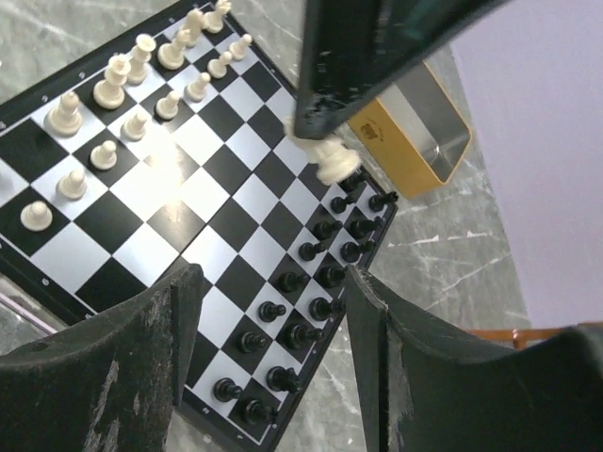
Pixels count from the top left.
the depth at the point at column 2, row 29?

Looks like 26.4 cm.

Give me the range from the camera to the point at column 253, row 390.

28.9 cm or so.

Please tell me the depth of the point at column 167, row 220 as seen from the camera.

It's about 28.2 cm away.

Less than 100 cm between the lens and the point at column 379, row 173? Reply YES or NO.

YES

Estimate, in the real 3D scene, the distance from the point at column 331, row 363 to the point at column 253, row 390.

I'd say 8.9 cm.

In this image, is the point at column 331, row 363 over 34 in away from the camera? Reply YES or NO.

NO

